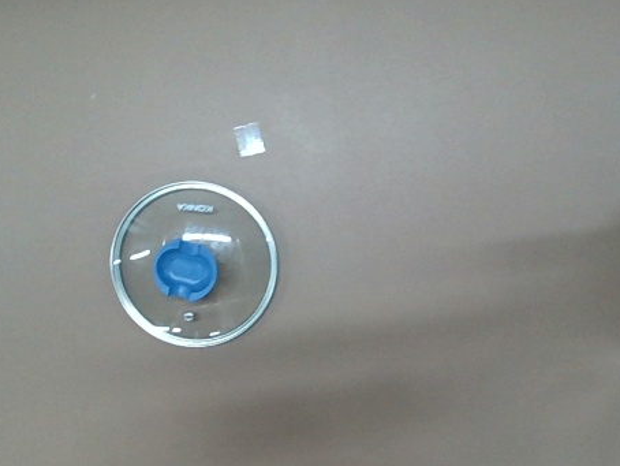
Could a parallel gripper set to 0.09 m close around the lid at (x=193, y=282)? No.
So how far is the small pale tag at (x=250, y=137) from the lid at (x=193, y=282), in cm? They're about 15.9 cm apart.
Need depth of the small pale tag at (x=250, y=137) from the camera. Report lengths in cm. Looks like 53.5 cm.
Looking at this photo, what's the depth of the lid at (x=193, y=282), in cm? I'd estimate 50.9 cm.
